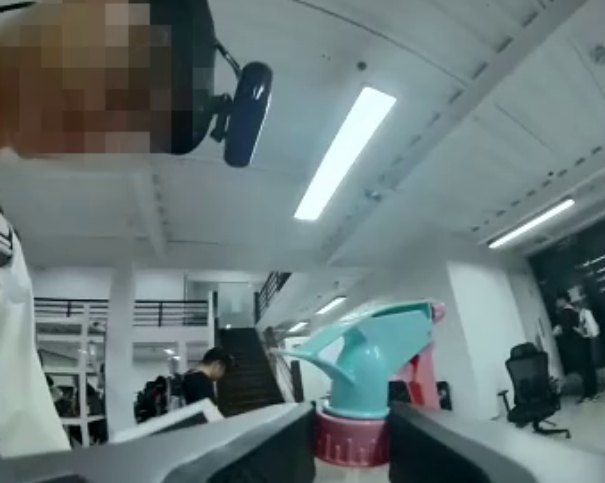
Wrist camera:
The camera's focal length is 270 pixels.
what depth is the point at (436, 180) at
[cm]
249 cm
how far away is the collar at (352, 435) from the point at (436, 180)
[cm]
283 cm
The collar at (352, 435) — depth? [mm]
80 mm
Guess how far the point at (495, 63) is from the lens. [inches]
53 in
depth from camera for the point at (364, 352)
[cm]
9 cm
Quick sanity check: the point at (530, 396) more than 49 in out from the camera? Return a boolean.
true
